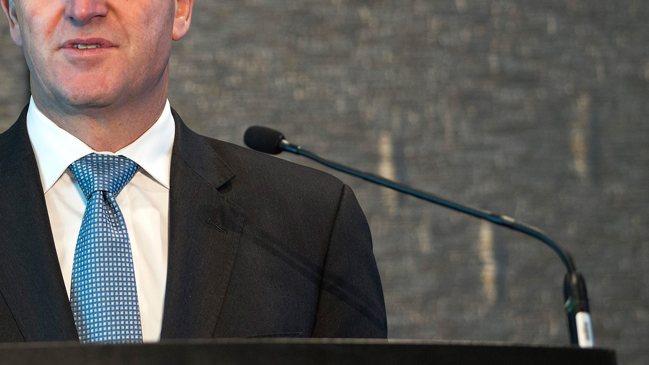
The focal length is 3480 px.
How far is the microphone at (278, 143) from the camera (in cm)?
301.8
